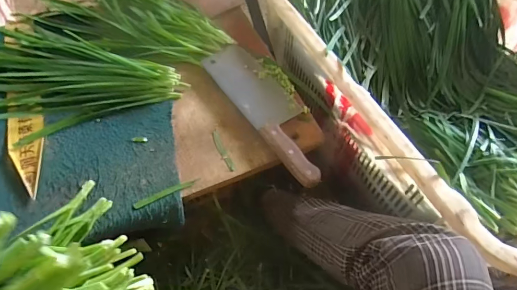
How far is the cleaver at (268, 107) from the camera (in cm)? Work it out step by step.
Edges: (216, 52), (321, 179)
True size ≈ 26.9 cm
Size in the image = sqrt((321 - 216)^2 + (179 - 52)^2) = 165 px
Focal length ≈ 350 px
Distance = focal length * true size / size in the image = 350 * 26.9 / 165 = 57.1 cm
